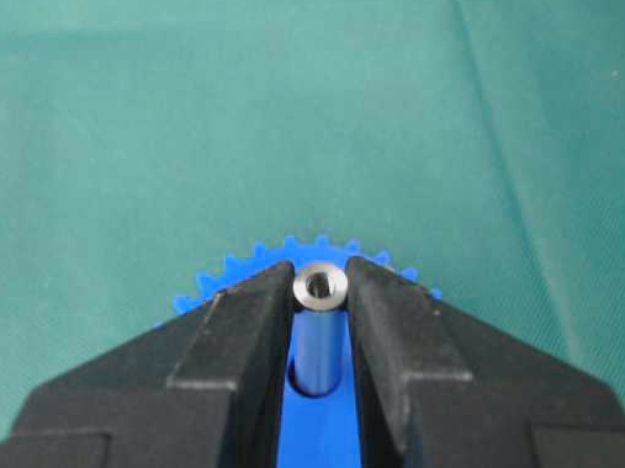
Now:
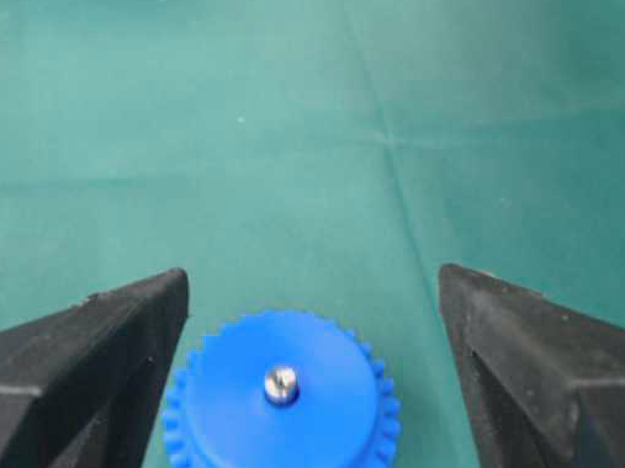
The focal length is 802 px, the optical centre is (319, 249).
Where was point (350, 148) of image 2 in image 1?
out of view
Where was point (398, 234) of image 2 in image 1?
[471, 119]
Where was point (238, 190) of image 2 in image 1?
[249, 52]
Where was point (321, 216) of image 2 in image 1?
[364, 91]
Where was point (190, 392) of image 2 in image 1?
hidden
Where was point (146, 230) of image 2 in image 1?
[122, 108]
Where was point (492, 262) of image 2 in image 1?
[601, 162]
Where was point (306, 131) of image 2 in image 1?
out of view
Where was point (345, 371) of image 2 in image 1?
hidden
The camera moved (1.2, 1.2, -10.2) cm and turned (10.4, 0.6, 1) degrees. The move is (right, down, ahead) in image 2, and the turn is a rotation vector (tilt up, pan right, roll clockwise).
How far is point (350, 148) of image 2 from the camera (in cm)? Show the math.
In image 1: out of view, so can't triangulate
Depth: about 41.3 cm
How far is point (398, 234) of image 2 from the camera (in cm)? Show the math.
In image 1: (471, 119)
Lens distortion: small
Corrected for the turn = (471, 119) rotated by (-10.4, -0.6, -1) degrees = (459, 263)
Parallax in x = 459 - 398 = 61 px
Pixels from centre = 459 - 319 = 140 px
Depth = (focal length * move right - pixels from centre * move ahead) / parallax = (802 * 1.2 - 140 * (-10.2)) / 61 = (962.4 - (-1428)) / 61 = 2390.4 / 61 = 39.2 cm
